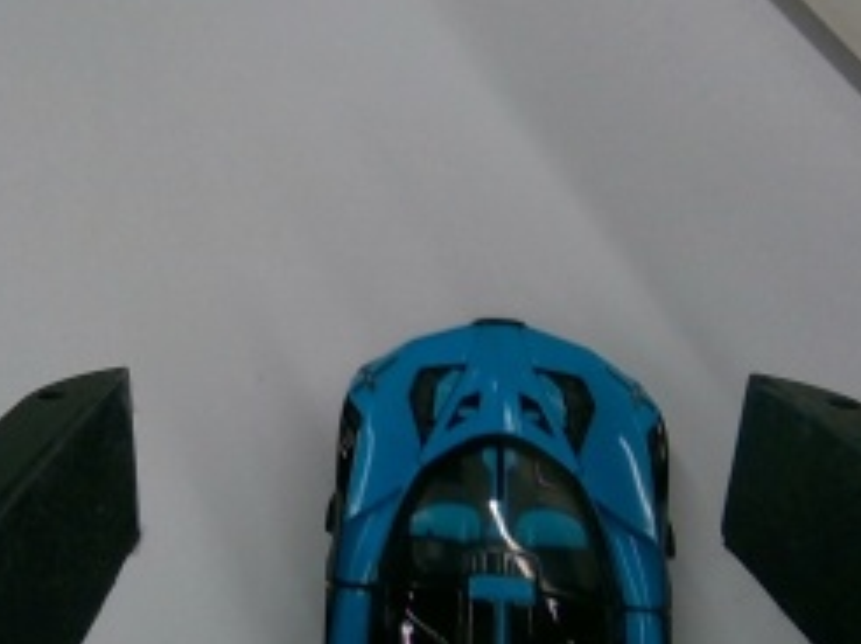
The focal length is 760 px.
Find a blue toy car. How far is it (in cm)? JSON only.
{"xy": [498, 589], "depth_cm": 14.0}
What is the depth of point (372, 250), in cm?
20.2
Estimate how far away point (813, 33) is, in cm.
21.7
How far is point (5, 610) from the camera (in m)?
0.07
